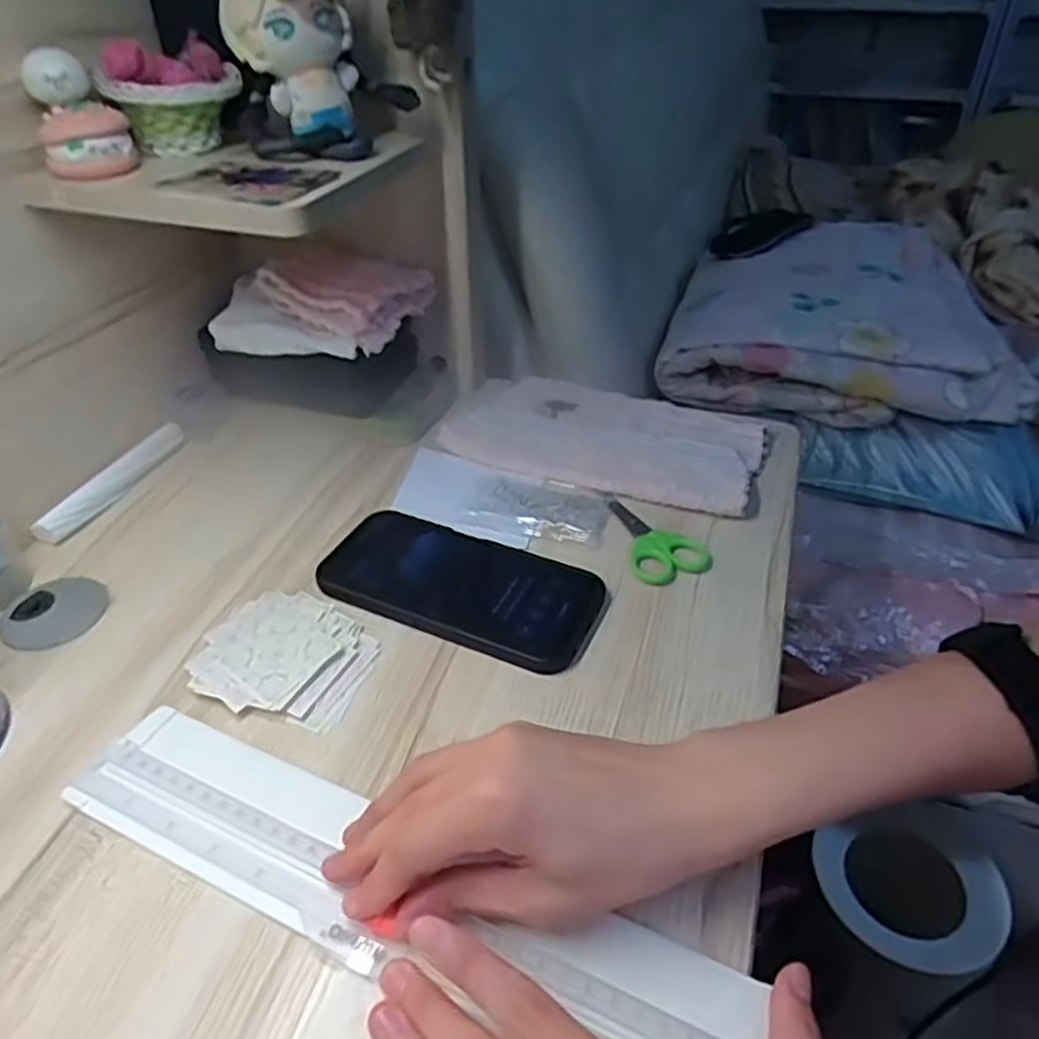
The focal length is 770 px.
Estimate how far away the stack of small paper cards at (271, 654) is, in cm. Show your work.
Edges: (208, 632), (350, 702)
Physical size across the view ~ 8.7 cm
Apparent size = sqrt((350 - 208)**2 + (702 - 632)**2) = 158 px
Distance = focal length * physical size / apparent size = 770 * 8.7 / 158 = 42.4 cm
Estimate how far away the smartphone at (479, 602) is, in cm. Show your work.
Edges: (340, 542), (594, 634)
Physical size across the view ~ 16.3 cm
Apparent size = sqrt((594 - 340)**2 + (634 - 542)**2) = 270 px
Distance = focal length * physical size / apparent size = 770 * 16.3 / 270 = 46.5 cm
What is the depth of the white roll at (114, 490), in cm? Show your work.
Edges: (37, 539), (182, 430)
Physical size across the view ~ 13.1 cm
Apparent size = sqrt((182 - 37)**2 + (539 - 430)**2) = 181 px
Distance = focal length * physical size / apparent size = 770 * 13.1 / 181 = 55.7 cm
